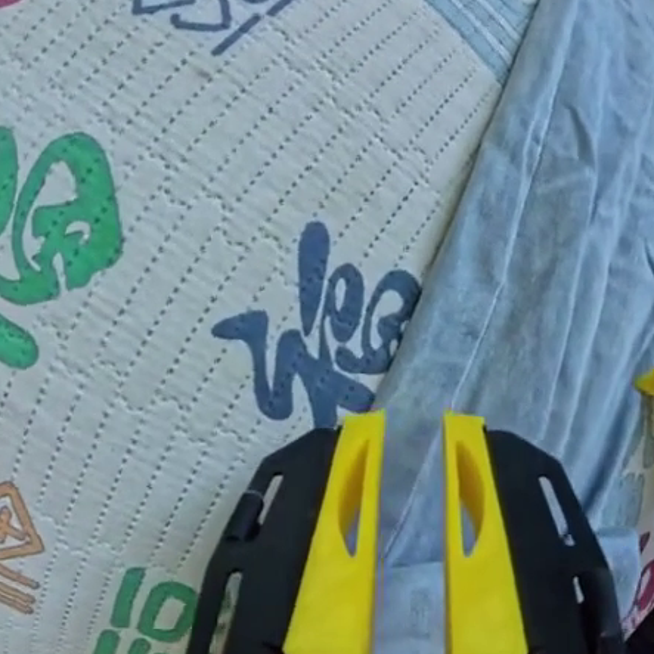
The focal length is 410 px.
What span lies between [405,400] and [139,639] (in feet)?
0.646

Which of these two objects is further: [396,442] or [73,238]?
[396,442]

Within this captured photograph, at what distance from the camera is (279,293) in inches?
7.21

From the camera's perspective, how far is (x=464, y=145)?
0.204 meters

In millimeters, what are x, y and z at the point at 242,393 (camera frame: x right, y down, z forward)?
(-37, 28, 181)

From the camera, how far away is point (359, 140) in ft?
0.620

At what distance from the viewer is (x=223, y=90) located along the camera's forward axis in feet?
0.564

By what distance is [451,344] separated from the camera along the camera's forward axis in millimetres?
207

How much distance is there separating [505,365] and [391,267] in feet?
0.285

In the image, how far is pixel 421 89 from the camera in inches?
7.70

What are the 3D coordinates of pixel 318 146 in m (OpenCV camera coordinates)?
(-0.006, -0.082, 0.184)

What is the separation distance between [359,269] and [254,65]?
0.355 feet

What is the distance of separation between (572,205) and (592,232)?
28 mm

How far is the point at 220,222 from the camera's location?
175mm

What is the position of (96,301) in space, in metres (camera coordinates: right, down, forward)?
(-0.096, -0.013, 0.164)

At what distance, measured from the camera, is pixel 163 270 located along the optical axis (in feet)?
0.560

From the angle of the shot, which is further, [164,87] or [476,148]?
[476,148]

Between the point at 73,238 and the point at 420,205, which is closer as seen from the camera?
the point at 73,238

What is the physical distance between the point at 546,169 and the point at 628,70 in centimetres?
14.8

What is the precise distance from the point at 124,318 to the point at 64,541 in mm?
110

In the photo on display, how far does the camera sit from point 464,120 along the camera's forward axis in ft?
0.666
